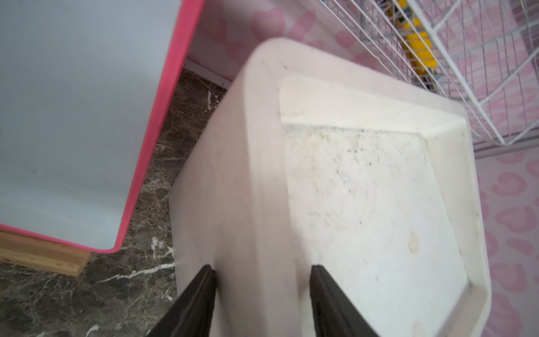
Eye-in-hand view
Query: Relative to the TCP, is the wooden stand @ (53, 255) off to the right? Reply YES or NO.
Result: NO.
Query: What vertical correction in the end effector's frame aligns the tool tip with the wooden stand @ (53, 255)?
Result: Down 2.5 inches.
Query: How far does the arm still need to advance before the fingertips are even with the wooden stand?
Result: About 2.5 inches.
